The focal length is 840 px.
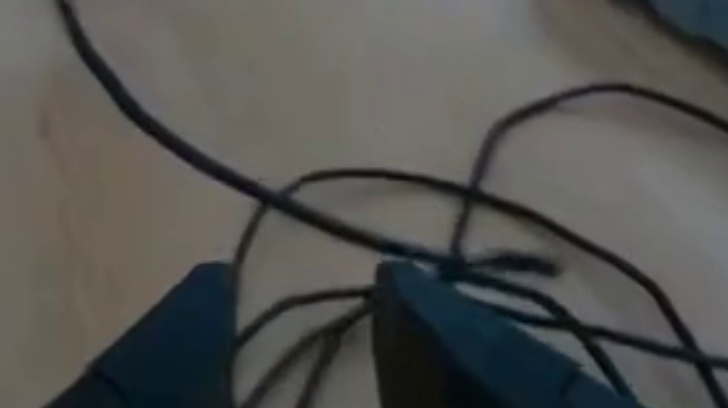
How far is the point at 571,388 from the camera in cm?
7.5

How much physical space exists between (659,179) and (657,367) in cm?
5.0

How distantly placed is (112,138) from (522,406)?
16.4 cm

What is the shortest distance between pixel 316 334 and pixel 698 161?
0.322 feet

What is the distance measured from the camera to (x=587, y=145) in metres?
0.209

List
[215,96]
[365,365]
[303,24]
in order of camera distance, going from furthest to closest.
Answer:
[303,24]
[215,96]
[365,365]

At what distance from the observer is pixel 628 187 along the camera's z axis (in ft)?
0.657

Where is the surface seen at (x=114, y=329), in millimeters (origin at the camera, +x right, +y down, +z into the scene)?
(-53, 27, 174)

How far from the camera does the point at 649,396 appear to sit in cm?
16.6

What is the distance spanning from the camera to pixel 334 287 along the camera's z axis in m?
0.181

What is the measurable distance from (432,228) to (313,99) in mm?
52

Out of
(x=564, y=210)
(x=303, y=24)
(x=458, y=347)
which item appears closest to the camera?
(x=458, y=347)

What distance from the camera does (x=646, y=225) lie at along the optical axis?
193 mm

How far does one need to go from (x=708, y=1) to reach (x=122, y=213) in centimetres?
15.1

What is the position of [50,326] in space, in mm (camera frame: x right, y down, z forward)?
(-67, 27, 173)

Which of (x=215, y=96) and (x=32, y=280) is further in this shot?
(x=215, y=96)

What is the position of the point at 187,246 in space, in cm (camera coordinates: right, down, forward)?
(-4.1, 1.0, 18.8)

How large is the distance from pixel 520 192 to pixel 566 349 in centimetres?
4.1

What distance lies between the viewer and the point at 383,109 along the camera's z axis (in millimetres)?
218

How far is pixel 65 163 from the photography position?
0.673 feet

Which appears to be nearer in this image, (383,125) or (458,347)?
(458,347)

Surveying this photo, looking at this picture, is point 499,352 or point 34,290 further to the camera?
point 34,290

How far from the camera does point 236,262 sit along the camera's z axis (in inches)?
7.27
